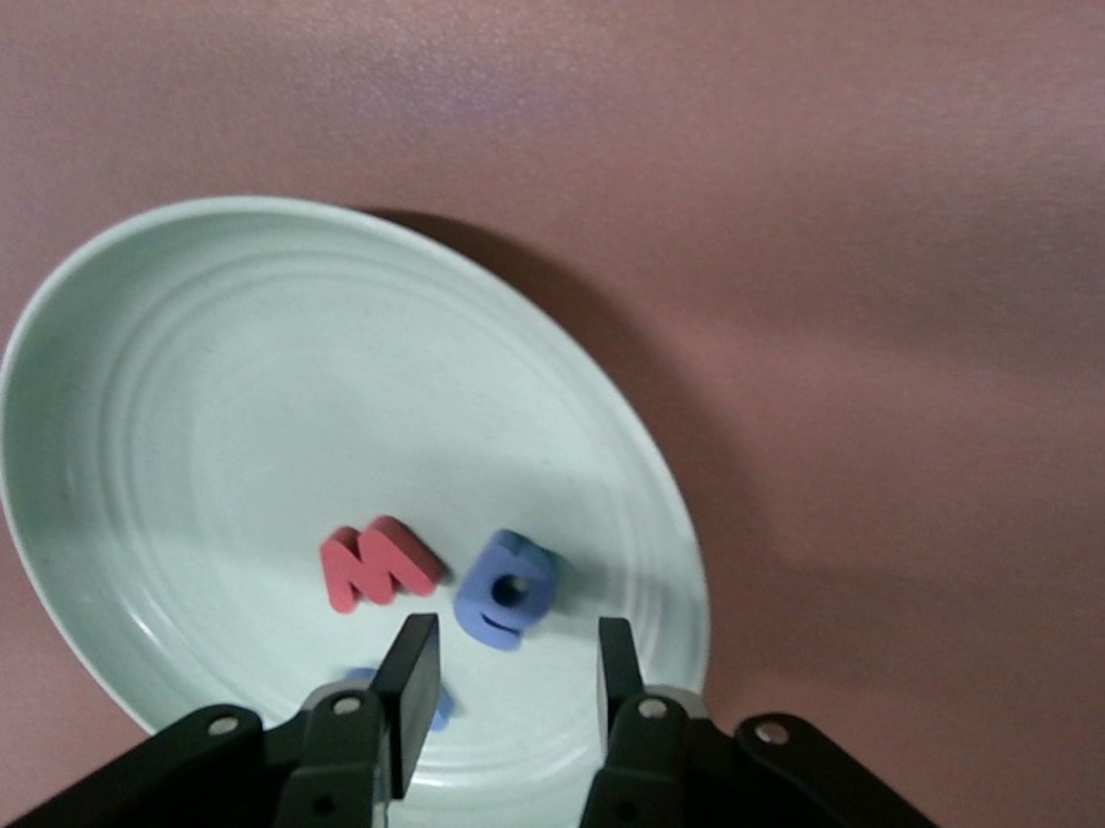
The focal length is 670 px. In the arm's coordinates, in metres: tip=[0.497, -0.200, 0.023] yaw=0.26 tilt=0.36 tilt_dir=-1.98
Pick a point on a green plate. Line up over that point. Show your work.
Green plate: at (261, 433)
Going straight down, the gripper lands at: (534, 628)
Offset right in the picture ~ -0.082 m
Offset up in the picture ~ 0.047 m
Picture right, in the arm's axes = (cos(yaw), sin(yaw)) = (cos(0.26), sin(0.26)) = (0.966, 0.257)
Picture up, in the arm's axes = (-sin(yaw), cos(yaw)) = (-0.257, 0.966)
Move = offset right * picture right + offset up * picture up = -0.082 * (0.966, 0.257) + 0.047 * (-0.257, 0.966) = (-0.091, 0.024) m
Goal = tip + move = (0.497, -0.200) + (-0.091, 0.024) = (0.406, -0.176) m
Distance to move = sqrt((-0.091)**2 + 0.024**2) = 0.094 m
Lined up before the move (within 0.02 m)? 0.094 >= 0.02, so no
